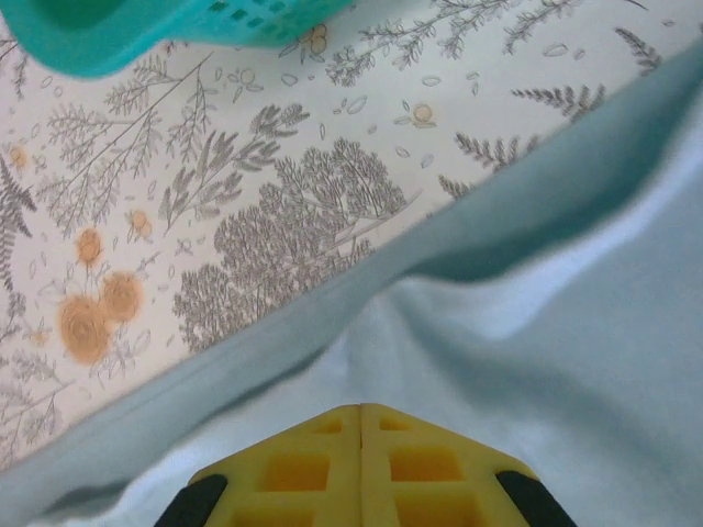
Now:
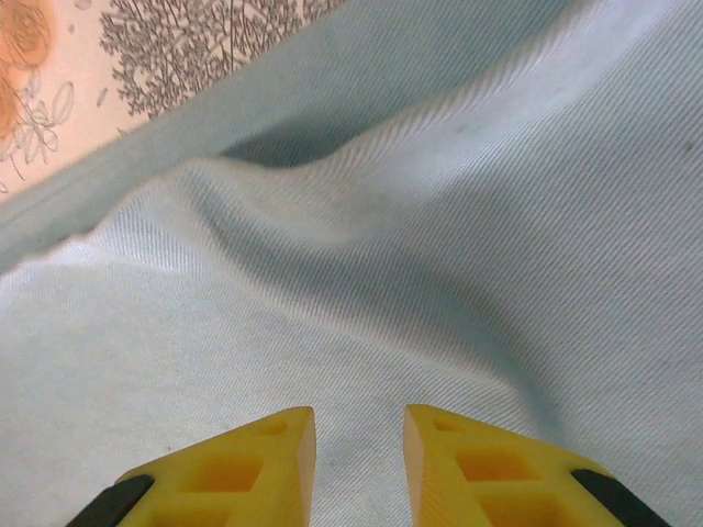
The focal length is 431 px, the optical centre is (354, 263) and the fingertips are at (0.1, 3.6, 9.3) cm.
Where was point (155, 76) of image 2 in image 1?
[208, 330]
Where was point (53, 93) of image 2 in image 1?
[135, 336]
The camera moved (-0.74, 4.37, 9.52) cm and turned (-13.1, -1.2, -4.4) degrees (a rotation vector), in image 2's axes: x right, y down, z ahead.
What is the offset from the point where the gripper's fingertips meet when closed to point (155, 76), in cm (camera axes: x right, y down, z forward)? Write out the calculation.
In image 1: (208, 330)
Lens distortion: small
With the camera's turn undone = (208, 330) rotated by (13.1, 1.2, 4.4) degrees = (218, 220)
Shift in y = 220 - 76 = 144 px
Pixels from centre = 220 - 263 = -43 px
Depth = (focal length * move down - pixels from centre * move ahead) / shift = (431 * 4.37 - (-43) * 9.52) / 144 = (1883.47 - (-409.36)) / 144 = 2292.83 / 144 = 15.9 cm
Right of the camera: about -7.5 cm
Down from the camera: about -7.0 cm
Offset = (right, down, depth) - fingertips = (-7.5, -7.0, 15.9) - (0.1, 3.6, 9.3) = (-7.6, -10.6, 6.6) cm
Between the fingers? no
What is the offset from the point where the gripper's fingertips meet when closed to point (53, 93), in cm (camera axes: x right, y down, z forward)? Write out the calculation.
In image 1: (135, 336)
Lens distortion: small
With the camera's turn undone = (135, 336) rotated by (13.1, 1.2, 4.4) degrees = (147, 220)
Shift in y = 220 - 93 = 127 px
Pixels from centre = 220 - 263 = -43 px
Depth = (focal length * move down - pixels from centre * move ahead) / shift = (431 * 4.37 - (-43) * 9.52) / 127 = (1883.47 - (-409.36)) / 127 = 2292.83 / 127 = 18.1 cm
Right of the camera: about -12.9 cm
Down from the camera: about -7.2 cm
Offset = (right, down, depth) - fingertips = (-12.9, -7.2, 18.1) - (0.1, 3.6, 9.3) = (-13.0, -10.8, 8.8) cm
Between the fingers? no
